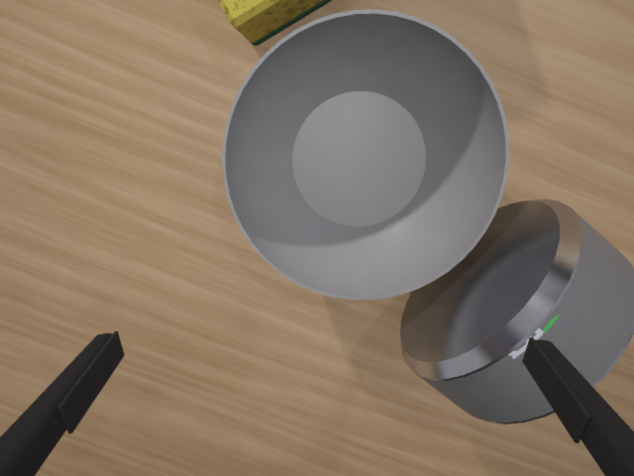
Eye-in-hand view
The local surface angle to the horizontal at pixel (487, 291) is 90°.
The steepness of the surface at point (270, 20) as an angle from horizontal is 90°.
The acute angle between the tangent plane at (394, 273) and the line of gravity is 23°.
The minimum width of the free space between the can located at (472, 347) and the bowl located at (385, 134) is 0.2 inches.
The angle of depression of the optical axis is 74°.
